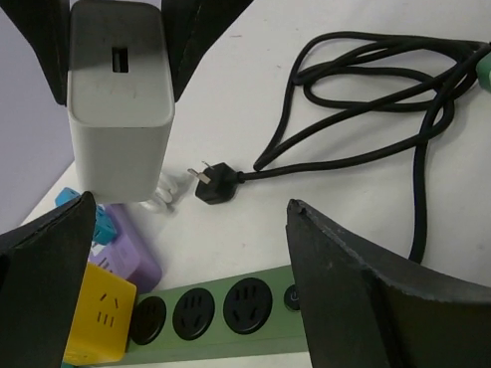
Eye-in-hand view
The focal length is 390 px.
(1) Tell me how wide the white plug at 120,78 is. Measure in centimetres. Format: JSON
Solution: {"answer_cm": 3.1}
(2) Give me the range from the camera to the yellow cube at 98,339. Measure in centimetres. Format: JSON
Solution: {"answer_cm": 27.6}
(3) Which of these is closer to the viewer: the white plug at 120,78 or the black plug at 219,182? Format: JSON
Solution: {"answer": "white plug"}
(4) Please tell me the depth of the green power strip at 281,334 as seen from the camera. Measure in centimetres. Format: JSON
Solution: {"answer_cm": 22.8}
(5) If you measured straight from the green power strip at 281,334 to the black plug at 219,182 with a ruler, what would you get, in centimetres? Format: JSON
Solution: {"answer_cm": 15.5}
